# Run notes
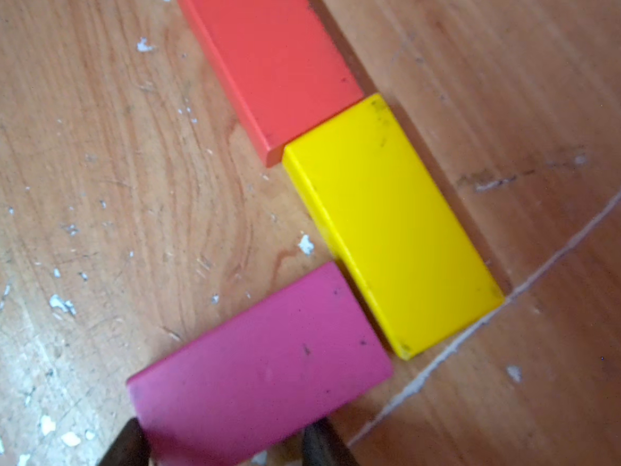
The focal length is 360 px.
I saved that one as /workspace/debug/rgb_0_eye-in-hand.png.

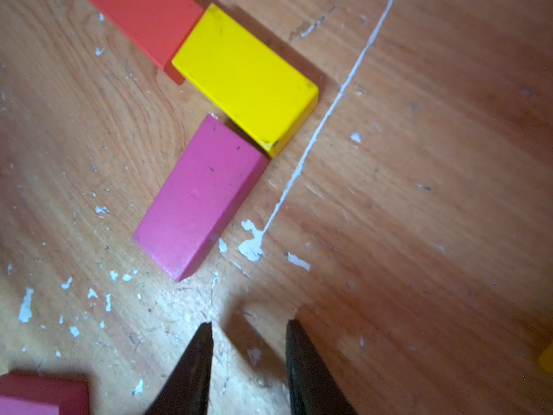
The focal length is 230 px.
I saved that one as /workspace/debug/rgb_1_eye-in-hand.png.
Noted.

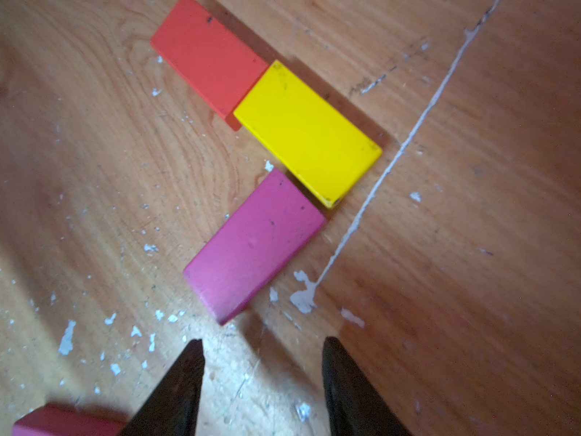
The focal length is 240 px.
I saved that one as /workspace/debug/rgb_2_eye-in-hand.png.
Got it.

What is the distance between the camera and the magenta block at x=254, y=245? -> approximately 100 mm
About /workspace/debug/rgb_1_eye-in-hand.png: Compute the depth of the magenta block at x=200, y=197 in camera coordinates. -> approximately 91 mm
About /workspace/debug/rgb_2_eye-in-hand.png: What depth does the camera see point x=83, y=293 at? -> approximately 134 mm
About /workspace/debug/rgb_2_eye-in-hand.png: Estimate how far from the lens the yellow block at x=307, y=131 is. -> approximately 100 mm
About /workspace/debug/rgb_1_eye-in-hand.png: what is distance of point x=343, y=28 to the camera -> approximately 100 mm
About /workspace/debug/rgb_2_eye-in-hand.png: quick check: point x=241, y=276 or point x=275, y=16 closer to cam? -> point x=241, y=276
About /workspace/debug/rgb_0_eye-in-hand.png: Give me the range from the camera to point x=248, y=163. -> approximately 112 mm
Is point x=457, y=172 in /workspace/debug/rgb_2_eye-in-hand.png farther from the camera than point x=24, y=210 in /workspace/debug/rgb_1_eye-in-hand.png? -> nope
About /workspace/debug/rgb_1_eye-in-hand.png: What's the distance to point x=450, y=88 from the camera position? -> approximately 94 mm
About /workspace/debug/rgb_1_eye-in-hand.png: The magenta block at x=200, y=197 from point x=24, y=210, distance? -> approximately 130 mm
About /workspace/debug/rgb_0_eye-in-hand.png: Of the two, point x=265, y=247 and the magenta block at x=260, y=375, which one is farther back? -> point x=265, y=247
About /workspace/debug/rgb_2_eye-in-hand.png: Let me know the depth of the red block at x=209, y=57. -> approximately 112 mm
